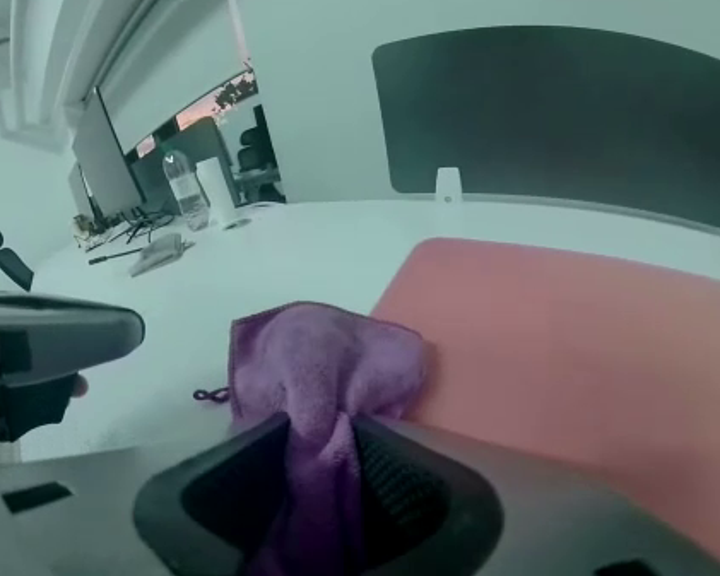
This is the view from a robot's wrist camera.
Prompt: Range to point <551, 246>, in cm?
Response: 25.4cm

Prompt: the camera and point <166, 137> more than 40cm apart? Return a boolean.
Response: true

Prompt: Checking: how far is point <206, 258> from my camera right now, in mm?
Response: 375mm

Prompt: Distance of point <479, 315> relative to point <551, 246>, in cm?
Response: 15.3cm

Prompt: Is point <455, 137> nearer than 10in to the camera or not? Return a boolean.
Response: false

